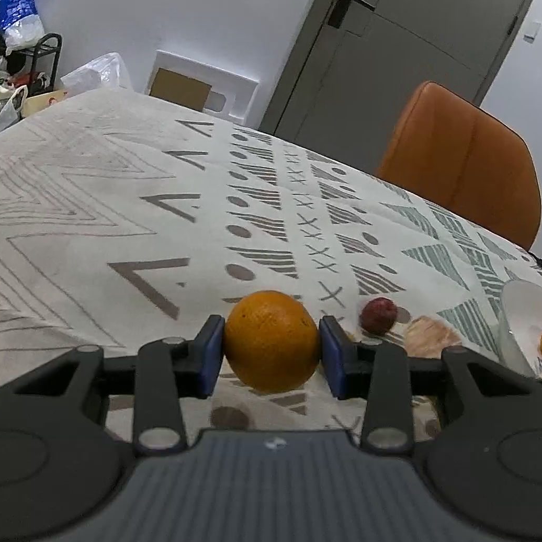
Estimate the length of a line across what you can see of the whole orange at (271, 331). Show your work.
Real span ~ 3.6 cm
Edge pixels: (269, 290), (274, 393)
Span in the image = sqrt((274 - 269)**2 + (393 - 290)**2) = 103 px
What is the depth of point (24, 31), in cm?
124.2
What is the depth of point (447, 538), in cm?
3.5
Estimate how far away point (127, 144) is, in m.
0.326
